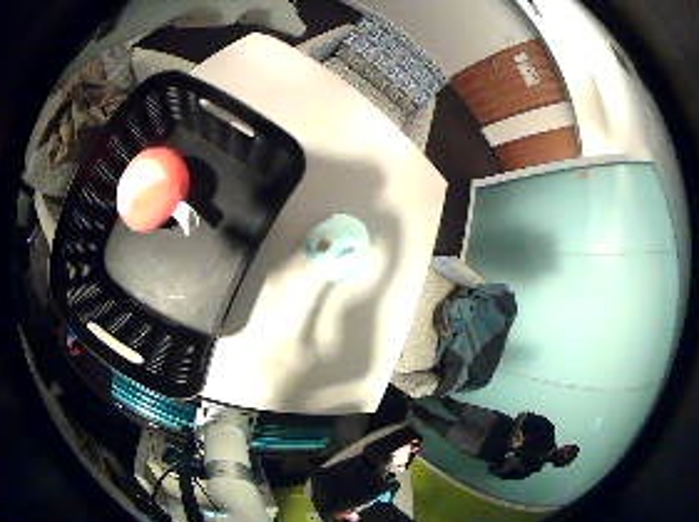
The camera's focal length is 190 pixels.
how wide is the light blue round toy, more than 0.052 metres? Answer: yes
